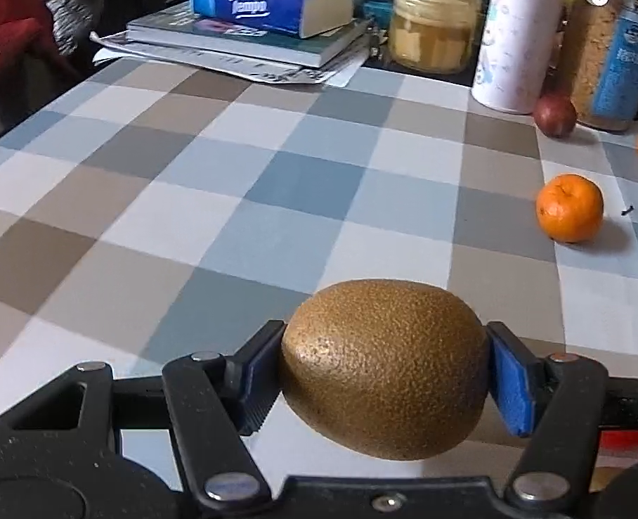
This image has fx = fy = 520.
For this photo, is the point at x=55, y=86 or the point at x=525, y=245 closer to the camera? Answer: The point at x=525, y=245.
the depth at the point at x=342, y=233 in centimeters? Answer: 29 cm.
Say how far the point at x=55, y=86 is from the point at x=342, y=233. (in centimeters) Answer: 39 cm.
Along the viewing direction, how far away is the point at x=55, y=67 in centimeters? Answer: 49 cm.
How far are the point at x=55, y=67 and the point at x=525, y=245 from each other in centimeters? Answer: 49 cm.
